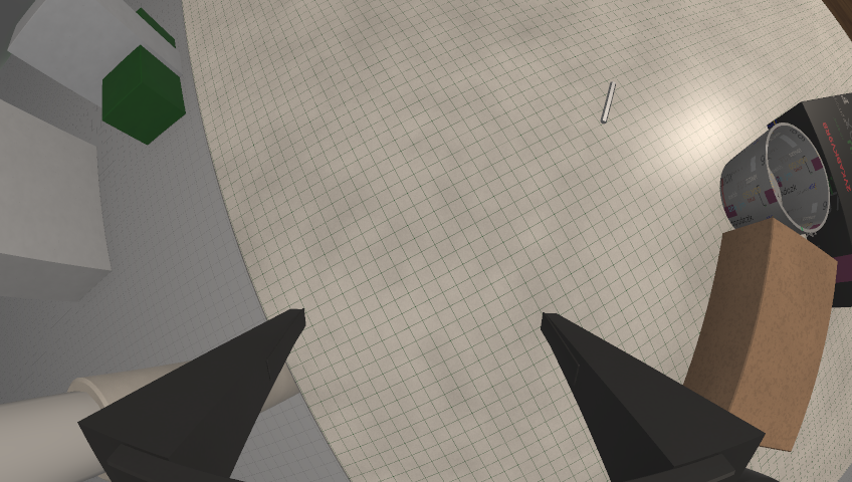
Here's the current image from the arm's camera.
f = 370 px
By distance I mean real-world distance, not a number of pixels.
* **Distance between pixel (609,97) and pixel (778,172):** 137 millimeters
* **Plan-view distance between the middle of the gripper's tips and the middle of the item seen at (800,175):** 224 millimeters
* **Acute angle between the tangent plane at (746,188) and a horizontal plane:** 86°
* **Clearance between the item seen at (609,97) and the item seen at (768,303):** 103 millimeters
